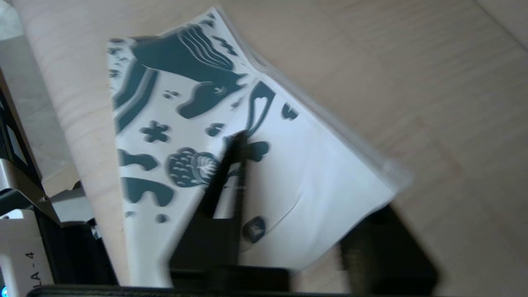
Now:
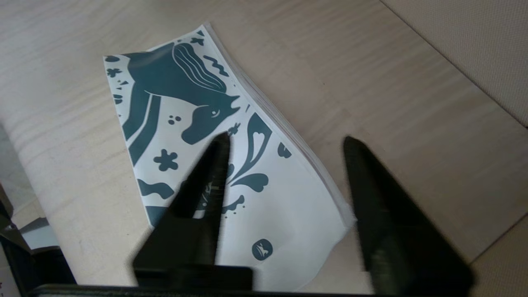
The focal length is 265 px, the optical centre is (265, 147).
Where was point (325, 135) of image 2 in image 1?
[397, 144]
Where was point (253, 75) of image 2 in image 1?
[318, 69]
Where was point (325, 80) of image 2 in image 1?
[400, 82]
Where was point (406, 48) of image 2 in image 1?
[498, 53]
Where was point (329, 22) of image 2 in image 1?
[407, 17]
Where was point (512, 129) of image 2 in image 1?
out of view
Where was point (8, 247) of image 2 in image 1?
[41, 218]
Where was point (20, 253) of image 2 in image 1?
[51, 224]
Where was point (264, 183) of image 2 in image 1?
moved
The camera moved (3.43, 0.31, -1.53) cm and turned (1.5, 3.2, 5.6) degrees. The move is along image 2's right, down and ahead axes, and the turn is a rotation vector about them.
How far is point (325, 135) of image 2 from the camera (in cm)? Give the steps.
In image 1: (397, 144)
Lens distortion: small
Without the rotation = (397, 144) rotated by (-1.5, -3.2, -5.6) degrees = (378, 139)
Shift in x = 378 - 325 = 53 px
Pixels from centre = 378 - 265 = 113 px
Depth = (focal length × move right - pixels from centre × move ahead) / shift = (265 × 3.43 - 113 × (-1.53)) / 53 = (908.95 - (-172.89)) / 53 = 1081.84 / 53 = 20.4 cm
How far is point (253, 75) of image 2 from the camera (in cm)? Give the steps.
In image 1: (318, 69)
Lens distortion: small
Without the rotation = (318, 69) rotated by (-1.5, -3.2, -5.6) degrees = (295, 73)
Shift in x = 295 - 253 = 42 px
Pixels from centre = 295 - 265 = 30 px
Depth = (focal length × move right - pixels from centre × move ahead) / shift = (265 × 3.43 - 30 × (-1.53)) / 42 = (908.95 - (-45.9)) / 42 = 954.85 / 42 = 22.7 cm
